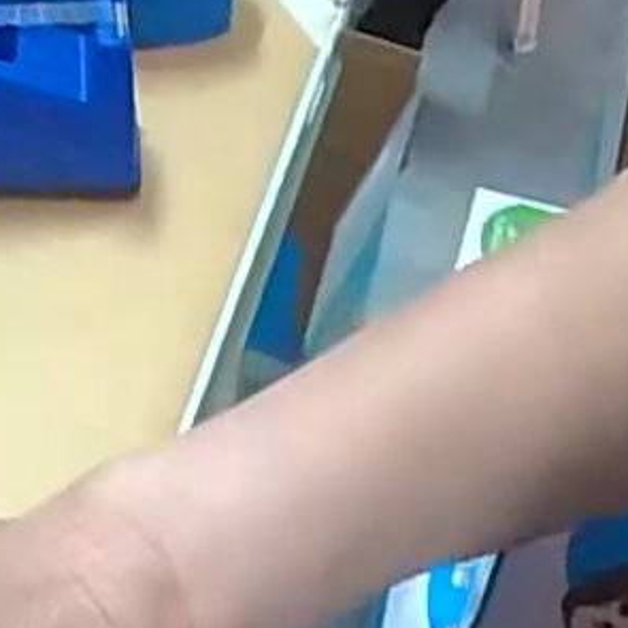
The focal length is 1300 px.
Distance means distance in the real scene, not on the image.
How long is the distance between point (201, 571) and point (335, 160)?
0.703m

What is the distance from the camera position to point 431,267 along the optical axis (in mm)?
1496

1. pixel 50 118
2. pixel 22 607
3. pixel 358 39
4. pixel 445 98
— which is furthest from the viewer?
pixel 445 98

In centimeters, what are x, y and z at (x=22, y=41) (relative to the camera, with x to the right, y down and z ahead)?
(-11.1, -10.3, 49.4)

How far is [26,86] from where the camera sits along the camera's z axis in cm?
48.1

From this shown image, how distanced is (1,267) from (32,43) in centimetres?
8.6

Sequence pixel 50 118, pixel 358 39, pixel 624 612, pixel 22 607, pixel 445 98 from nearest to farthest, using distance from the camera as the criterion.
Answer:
pixel 22 607, pixel 50 118, pixel 624 612, pixel 358 39, pixel 445 98

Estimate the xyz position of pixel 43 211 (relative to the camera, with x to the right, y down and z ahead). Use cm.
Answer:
(-10.7, -4.0, 51.1)

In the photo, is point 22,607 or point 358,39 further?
point 358,39

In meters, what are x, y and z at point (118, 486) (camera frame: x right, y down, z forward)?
(-0.050, 0.044, 0.330)

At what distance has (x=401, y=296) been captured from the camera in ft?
4.909

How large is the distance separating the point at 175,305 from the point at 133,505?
18.7cm

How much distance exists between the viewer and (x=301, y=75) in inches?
24.71

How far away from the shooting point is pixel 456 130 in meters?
1.847

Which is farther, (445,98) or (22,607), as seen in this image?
(445,98)

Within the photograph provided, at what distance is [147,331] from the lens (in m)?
0.500

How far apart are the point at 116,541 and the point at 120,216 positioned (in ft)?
0.737

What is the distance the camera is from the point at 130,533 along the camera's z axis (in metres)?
0.315

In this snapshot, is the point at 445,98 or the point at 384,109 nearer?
the point at 384,109

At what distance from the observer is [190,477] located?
1.082 feet

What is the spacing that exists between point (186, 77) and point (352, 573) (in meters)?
0.318

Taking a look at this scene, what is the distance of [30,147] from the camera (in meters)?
0.496

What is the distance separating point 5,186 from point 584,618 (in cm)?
40.0
